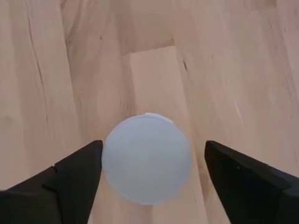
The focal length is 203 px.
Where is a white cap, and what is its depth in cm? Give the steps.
Location: (147, 158)
Opposite edges: (114, 128), (179, 189)
Span in pixels = sqrt((179 - 114)^2 + (189 - 128)^2) = 89 px
Physical span ≈ 4.4 cm
Depth = focal length * physical span / span in pixels = 203 * 4.4 / 89 = 10.0 cm
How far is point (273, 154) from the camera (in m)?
0.163
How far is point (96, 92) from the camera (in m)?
0.169
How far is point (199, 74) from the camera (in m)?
0.169
